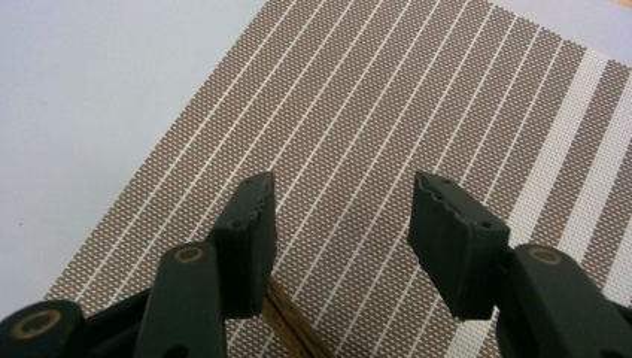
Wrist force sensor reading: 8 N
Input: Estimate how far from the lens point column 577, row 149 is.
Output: 149 mm
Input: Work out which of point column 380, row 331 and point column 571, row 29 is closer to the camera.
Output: point column 380, row 331
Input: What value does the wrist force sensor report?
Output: The wrist force sensor reports a value of 8 N.
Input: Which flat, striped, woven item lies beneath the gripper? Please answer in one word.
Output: Placemat
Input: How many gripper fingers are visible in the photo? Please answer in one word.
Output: Two
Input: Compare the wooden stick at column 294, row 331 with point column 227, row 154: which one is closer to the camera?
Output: the wooden stick at column 294, row 331
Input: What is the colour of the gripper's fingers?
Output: The gripper's fingers are black.
